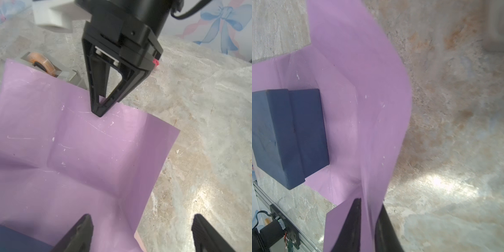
Left or right of the gripper: the orange roll near (42, 64)?

For the orange roll near (42, 64), it's left.

What's the remaining forward stroke to the orange roll near (42, 64) (cm)?

23.7 cm ahead.

Using the camera on the wrist, should the hand be nudged up or down to point right at the orange roll near (42, 64)?

Up, as the camera sees it.

